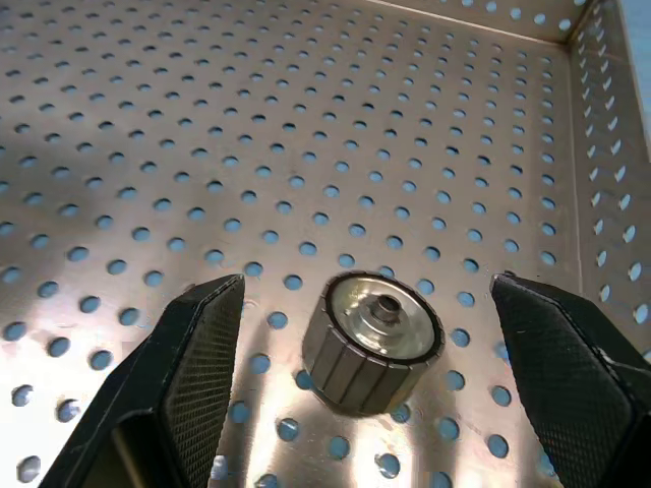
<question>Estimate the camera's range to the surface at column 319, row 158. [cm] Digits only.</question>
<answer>17.8</answer>
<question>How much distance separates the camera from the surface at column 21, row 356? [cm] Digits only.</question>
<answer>12.1</answer>
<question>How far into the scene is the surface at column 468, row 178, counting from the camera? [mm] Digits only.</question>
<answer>180</answer>
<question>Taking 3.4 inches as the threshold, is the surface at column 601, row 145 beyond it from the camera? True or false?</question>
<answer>True</answer>
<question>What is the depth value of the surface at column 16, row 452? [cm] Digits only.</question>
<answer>10.7</answer>
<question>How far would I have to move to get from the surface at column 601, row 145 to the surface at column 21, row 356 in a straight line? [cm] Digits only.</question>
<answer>23.6</answer>
